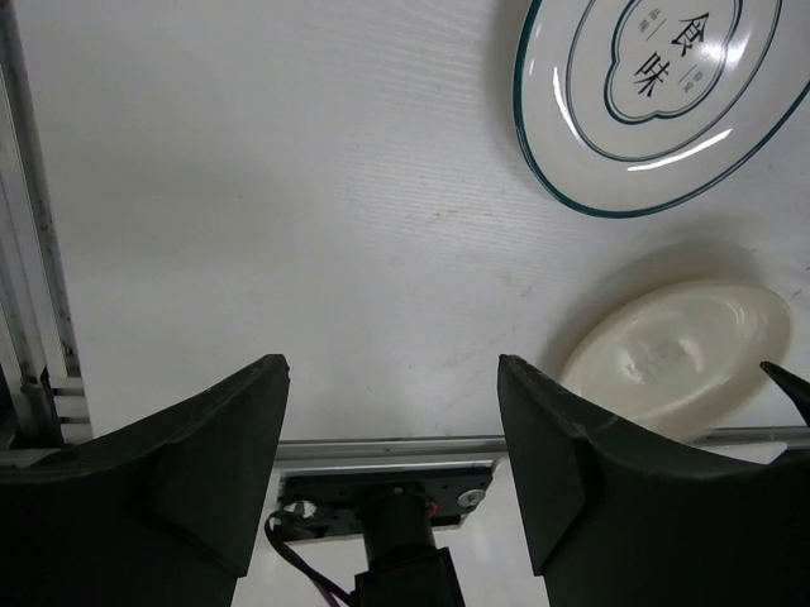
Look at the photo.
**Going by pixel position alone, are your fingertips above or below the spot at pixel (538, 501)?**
above

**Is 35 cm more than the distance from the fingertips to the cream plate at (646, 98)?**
yes

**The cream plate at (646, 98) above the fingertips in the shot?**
yes

